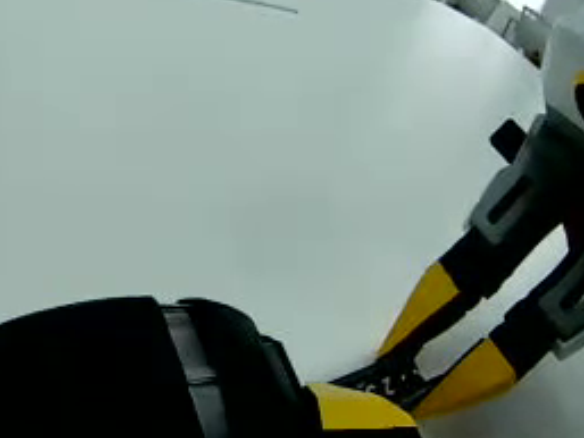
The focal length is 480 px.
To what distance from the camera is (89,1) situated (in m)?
0.36

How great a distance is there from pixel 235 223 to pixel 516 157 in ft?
0.47

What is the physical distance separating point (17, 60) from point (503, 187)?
0.937 feet

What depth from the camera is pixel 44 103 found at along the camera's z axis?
9.26 inches

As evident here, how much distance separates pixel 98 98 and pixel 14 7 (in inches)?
5.37

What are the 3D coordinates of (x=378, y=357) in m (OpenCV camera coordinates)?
(0.043, 0.063, 0.216)

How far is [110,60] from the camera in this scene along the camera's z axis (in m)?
0.30

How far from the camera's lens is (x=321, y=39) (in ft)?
1.74

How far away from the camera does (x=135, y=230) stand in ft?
0.67

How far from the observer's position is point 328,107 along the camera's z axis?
1.281 feet

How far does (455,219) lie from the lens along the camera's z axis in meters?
0.35

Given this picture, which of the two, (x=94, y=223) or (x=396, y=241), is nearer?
(x=94, y=223)

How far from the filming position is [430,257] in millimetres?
298

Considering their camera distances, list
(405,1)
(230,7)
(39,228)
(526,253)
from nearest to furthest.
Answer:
1. (39,228)
2. (526,253)
3. (230,7)
4. (405,1)

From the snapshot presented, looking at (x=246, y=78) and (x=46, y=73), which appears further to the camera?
(x=246, y=78)

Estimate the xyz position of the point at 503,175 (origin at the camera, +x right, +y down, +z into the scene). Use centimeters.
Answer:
(10.4, -1.7, 21.8)

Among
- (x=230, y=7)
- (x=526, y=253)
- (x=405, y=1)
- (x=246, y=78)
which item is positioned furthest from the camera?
(x=405, y=1)

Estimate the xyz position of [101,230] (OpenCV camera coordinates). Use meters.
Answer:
(-0.081, 0.006, 0.194)

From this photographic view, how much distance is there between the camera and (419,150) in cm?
41.3

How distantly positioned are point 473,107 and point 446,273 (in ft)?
1.57

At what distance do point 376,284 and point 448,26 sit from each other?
1085 mm

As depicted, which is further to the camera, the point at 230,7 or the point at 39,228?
the point at 230,7

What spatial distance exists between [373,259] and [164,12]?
294mm
